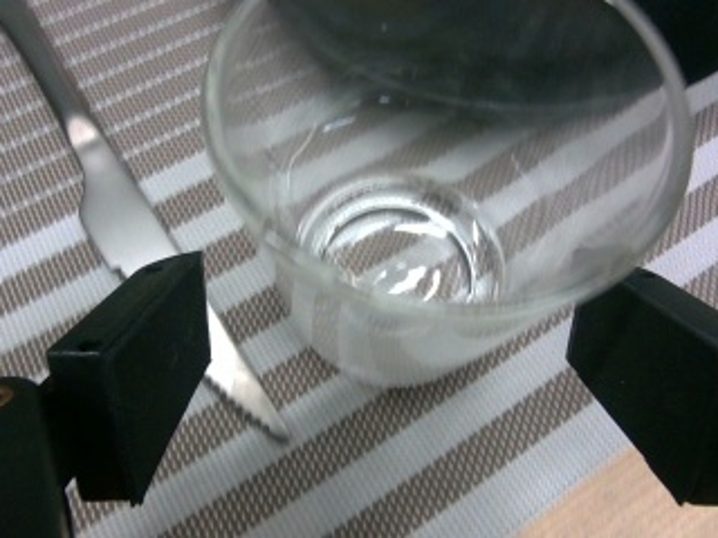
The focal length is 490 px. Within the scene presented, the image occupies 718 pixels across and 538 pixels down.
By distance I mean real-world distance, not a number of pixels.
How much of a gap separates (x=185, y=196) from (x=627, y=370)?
0.445 ft

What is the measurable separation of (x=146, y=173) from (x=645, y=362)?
0.153 m

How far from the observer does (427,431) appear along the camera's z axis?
0.137 metres

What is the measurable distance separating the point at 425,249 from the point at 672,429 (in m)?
0.089

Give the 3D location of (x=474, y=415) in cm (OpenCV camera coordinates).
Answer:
(3.3, 4.2, 13.9)

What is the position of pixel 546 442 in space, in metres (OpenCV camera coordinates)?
(0.052, 0.049, 0.137)

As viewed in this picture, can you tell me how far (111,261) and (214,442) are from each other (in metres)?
0.065

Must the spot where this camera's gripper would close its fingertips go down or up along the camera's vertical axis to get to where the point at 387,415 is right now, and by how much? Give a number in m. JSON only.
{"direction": "down", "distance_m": 0.035}

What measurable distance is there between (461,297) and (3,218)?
15.1 cm

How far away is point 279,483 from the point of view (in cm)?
13.0

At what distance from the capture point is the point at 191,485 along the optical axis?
0.424 feet

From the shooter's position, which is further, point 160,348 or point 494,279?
point 494,279

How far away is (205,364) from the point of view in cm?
9.6

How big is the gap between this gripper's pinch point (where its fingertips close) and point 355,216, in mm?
54

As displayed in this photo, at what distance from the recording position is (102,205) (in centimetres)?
15.6

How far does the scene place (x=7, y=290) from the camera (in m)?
0.147

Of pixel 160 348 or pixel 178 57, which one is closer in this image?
pixel 160 348

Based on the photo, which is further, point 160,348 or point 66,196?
point 66,196

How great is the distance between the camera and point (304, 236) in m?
0.156

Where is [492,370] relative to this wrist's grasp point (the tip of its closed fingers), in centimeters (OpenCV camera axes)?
(3.2, 2.3, 3.1)

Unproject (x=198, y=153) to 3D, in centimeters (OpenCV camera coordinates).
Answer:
(-5.6, -4.0, 16.7)

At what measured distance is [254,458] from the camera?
0.132 metres

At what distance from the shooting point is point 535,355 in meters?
0.145

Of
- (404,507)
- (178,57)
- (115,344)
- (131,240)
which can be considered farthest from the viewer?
(178,57)

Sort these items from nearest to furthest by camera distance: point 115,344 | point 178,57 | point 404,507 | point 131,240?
point 115,344, point 404,507, point 131,240, point 178,57

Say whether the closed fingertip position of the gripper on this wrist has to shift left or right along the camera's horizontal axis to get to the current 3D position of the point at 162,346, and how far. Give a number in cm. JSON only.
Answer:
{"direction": "left", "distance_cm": 3.9}

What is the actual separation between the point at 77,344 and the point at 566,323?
0.133m
